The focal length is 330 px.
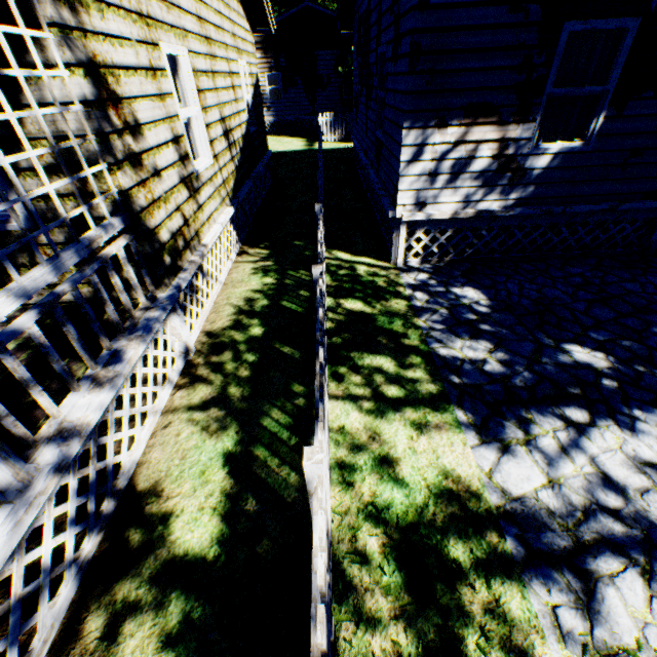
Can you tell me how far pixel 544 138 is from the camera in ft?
18.4

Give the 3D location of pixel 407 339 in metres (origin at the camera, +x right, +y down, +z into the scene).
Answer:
(1.16, 0.16, 4.84)

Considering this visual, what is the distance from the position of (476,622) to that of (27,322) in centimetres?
377

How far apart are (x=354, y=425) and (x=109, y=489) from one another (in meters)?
2.44

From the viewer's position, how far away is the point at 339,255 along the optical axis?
7234mm

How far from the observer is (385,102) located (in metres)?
6.54

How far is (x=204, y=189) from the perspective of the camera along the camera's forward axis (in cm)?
554

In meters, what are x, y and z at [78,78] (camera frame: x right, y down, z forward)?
(-2.11, -2.11, 2.78)

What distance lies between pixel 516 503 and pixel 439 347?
84.6 inches

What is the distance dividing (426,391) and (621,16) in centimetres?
573

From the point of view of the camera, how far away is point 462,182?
18.7 feet

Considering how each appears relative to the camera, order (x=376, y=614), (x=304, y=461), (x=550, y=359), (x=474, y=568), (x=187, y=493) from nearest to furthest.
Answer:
(x=304, y=461) → (x=376, y=614) → (x=474, y=568) → (x=187, y=493) → (x=550, y=359)

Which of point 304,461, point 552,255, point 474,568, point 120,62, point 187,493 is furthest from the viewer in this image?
point 552,255

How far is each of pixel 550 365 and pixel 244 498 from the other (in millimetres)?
4017

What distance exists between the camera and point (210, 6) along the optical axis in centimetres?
631

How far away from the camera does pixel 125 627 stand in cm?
239

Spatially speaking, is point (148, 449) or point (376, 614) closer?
point (376, 614)

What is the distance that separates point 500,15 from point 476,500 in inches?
237

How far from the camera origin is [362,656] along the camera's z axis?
2.22 m

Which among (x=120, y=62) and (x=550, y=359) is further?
(x=550, y=359)

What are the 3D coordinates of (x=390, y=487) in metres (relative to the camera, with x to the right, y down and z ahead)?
(0.59, 1.51, 3.12)

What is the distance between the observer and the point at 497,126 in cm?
520

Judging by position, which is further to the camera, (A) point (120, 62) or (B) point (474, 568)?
(A) point (120, 62)
